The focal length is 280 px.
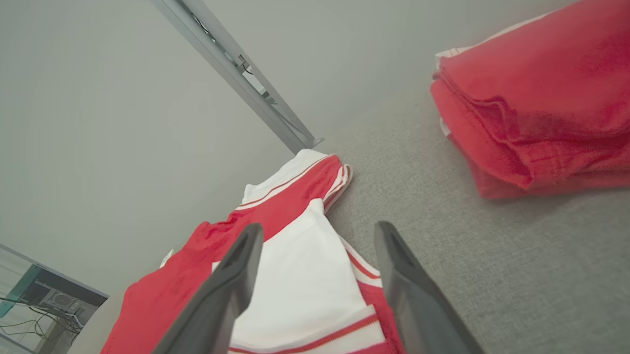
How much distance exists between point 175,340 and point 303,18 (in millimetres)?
610

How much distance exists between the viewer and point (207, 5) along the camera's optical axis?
52.9cm

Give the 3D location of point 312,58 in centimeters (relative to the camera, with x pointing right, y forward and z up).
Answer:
(-0.5, 60.3, 25.8)

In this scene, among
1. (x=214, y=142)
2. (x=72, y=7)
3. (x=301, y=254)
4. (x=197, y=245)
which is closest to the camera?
(x=301, y=254)

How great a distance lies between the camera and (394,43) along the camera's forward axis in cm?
59.1

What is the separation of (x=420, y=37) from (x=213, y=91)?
0.468m

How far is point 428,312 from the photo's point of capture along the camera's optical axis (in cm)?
6.8

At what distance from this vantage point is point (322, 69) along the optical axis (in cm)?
61.9

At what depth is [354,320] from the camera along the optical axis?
5.53 inches

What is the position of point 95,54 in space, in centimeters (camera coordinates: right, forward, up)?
(-44.9, 54.8, 25.1)

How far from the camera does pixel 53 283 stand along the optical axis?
116.1 centimetres

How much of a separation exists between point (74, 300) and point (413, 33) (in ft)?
5.711

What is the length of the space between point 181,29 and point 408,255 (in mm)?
631

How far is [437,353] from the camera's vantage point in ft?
0.198

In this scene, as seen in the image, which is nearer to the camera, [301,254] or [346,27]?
[301,254]

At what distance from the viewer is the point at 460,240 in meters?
0.159

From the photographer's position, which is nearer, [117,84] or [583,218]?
[583,218]

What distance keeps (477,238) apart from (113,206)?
0.899 meters

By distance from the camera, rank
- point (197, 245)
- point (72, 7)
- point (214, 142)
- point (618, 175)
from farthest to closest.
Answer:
point (214, 142) → point (72, 7) → point (197, 245) → point (618, 175)

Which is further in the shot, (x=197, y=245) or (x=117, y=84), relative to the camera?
(x=117, y=84)

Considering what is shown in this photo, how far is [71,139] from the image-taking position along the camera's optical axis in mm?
639

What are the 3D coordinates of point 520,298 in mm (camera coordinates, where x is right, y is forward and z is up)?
(94, 121, -56)

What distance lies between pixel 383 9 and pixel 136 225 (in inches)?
34.24
